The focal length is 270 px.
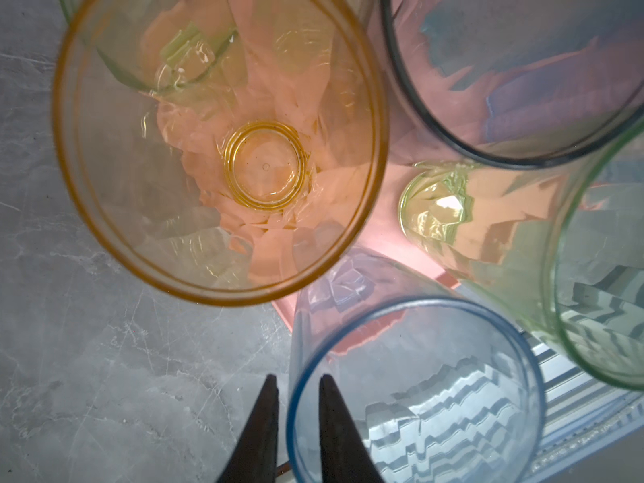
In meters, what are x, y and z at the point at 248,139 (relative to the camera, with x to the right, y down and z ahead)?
(-0.054, -0.070, 0.193)

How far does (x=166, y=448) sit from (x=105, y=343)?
108mm

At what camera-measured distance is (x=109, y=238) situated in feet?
0.22

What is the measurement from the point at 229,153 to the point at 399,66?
0.15 meters

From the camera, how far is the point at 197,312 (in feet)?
0.72

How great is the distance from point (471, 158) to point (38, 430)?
36.7cm

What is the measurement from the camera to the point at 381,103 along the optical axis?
0.229 ft

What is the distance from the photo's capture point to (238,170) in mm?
197

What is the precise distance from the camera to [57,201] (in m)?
0.19

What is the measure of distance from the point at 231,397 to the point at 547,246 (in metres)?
0.25

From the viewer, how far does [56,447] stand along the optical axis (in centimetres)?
22.5

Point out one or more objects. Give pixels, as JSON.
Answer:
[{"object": "green-tinted tumbler", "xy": [508, 234]}, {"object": "tall amber tumbler", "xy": [215, 147]}, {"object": "pale blue tumbler", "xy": [416, 389]}, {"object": "grey-rimmed tumbler", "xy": [530, 75]}]

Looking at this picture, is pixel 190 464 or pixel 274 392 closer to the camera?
pixel 274 392

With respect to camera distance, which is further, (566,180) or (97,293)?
(97,293)

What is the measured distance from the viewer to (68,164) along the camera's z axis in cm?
6.2

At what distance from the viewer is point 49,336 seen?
20.7 cm

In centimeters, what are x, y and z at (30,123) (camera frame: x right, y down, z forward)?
(-21.1, -8.0, 17.8)

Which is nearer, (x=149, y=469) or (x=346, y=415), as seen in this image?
(x=346, y=415)
